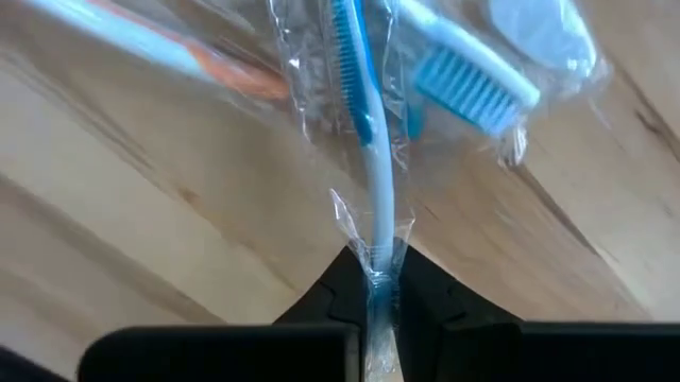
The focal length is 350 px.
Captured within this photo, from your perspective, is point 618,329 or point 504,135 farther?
point 504,135

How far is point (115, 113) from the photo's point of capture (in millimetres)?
108

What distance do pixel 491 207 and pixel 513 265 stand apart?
0.090ft

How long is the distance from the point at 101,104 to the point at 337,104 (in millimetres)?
75

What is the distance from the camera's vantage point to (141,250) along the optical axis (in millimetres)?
132

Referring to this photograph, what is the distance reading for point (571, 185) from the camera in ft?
0.365

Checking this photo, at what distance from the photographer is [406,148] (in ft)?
0.344

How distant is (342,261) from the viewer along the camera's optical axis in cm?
8.5

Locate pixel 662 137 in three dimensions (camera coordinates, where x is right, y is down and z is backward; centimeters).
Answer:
(9.5, -1.6, -10.3)

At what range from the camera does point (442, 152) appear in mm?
107

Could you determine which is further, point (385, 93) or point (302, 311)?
point (385, 93)

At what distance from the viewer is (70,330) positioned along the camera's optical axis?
0.155 metres

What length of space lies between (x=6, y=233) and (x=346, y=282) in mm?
144

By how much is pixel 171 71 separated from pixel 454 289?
0.317 feet

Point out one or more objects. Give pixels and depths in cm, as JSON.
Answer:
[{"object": "blue brush", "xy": [380, 161], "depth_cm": 9.4}, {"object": "orange-handled brush", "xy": [222, 69], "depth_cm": 9.5}]

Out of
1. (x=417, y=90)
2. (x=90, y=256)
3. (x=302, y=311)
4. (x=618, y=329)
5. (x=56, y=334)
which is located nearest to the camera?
(x=618, y=329)

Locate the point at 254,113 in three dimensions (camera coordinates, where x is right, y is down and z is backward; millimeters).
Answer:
(-28, -23, -104)

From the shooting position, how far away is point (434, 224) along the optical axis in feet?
0.395
